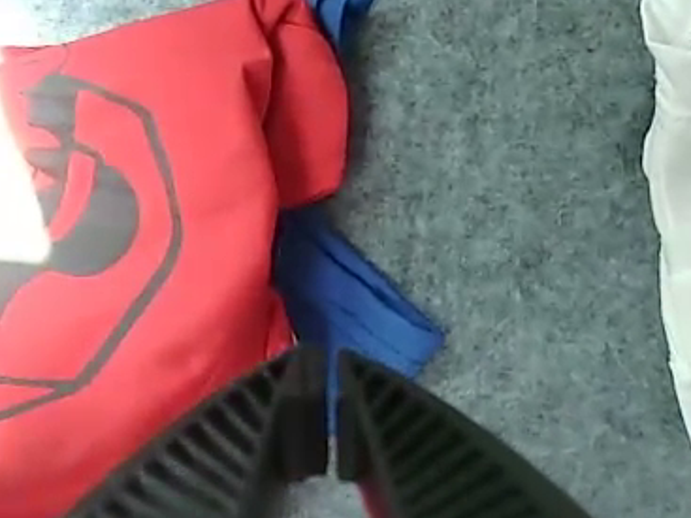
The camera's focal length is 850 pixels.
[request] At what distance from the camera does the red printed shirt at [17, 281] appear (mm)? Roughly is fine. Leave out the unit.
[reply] 269
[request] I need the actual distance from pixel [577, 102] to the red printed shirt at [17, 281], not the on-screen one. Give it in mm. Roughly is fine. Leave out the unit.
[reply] 190
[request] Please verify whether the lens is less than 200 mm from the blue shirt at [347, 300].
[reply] No
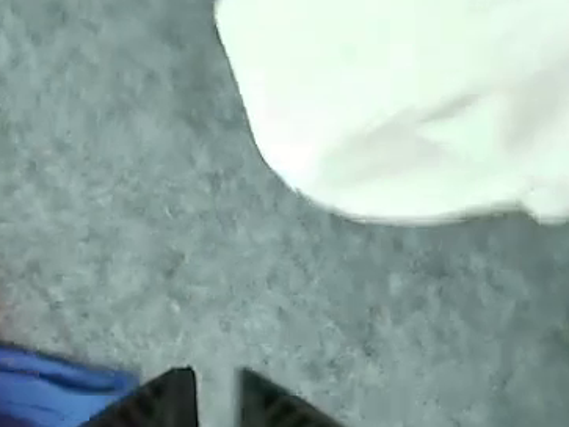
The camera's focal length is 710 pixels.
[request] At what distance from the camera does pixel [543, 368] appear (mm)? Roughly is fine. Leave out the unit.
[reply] 229
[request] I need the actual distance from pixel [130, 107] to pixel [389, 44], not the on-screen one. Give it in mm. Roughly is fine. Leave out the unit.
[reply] 77
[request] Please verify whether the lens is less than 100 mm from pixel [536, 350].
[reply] No
